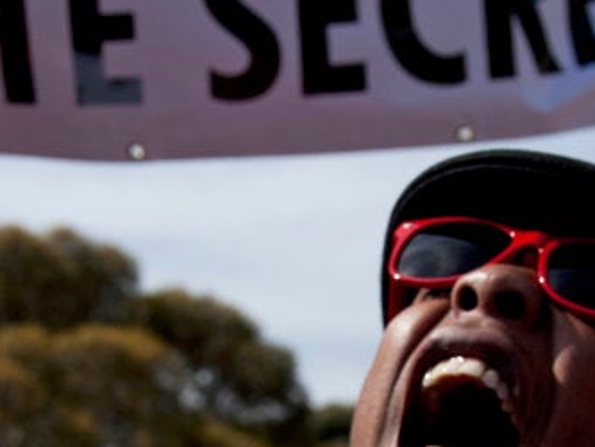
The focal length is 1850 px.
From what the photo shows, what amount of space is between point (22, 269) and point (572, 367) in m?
26.7

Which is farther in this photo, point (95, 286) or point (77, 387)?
point (95, 286)

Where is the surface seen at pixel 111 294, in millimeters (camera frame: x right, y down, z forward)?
(-2923, 1110, 29069)

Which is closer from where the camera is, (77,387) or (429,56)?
(429,56)

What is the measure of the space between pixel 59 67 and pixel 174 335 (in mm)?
26107

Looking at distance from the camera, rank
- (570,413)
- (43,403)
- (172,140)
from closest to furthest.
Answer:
(570,413) < (172,140) < (43,403)

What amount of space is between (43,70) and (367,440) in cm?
189

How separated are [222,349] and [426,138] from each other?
25716mm

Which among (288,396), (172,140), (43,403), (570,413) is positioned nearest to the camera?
(570,413)

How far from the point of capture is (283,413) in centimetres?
2849

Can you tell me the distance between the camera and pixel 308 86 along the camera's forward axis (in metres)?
3.31

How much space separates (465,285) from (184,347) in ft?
90.7

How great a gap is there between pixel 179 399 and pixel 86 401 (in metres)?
1.82

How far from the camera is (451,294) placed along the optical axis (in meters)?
1.61

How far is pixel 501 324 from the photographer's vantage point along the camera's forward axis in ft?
5.13

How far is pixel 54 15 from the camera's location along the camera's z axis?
10.9 feet

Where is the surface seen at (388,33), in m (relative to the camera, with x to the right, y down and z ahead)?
(0.16, -0.34, 3.33)

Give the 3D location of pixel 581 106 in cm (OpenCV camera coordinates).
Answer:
(50, -21, 327)

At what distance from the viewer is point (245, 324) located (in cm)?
3025

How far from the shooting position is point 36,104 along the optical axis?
3320 mm

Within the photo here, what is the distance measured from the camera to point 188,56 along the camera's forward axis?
3317 millimetres

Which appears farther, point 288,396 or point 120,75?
point 288,396

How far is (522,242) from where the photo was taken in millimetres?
1630
